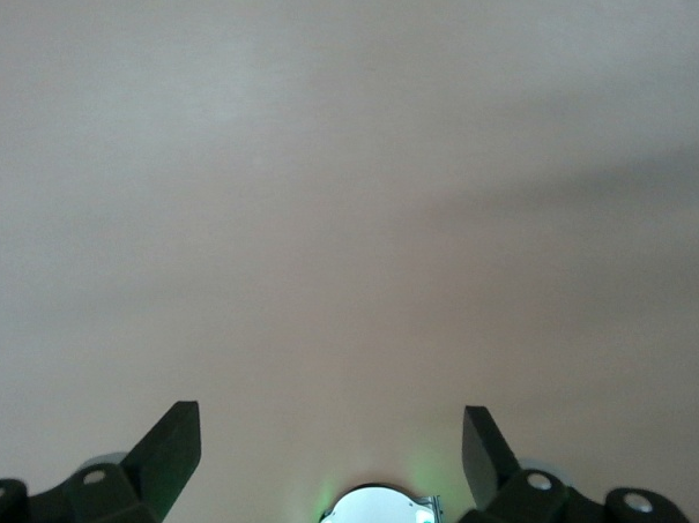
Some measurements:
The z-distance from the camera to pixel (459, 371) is 63 centimeters.
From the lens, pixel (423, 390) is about 65 centimeters away.
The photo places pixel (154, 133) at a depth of 54 centimeters.
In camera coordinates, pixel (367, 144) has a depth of 53 centimeters.
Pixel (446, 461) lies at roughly 69 centimeters from the camera.
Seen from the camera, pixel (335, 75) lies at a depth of 51 centimeters.
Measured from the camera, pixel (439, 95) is 51 centimeters away.
